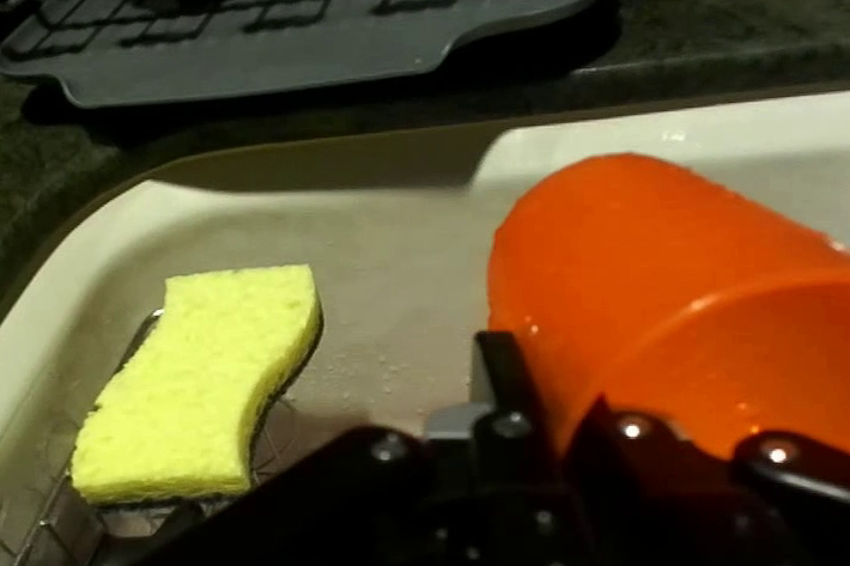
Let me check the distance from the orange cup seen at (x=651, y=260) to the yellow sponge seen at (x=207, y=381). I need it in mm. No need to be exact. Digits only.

225

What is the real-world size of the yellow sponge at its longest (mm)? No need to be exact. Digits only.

128

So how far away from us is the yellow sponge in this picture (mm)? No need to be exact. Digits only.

343

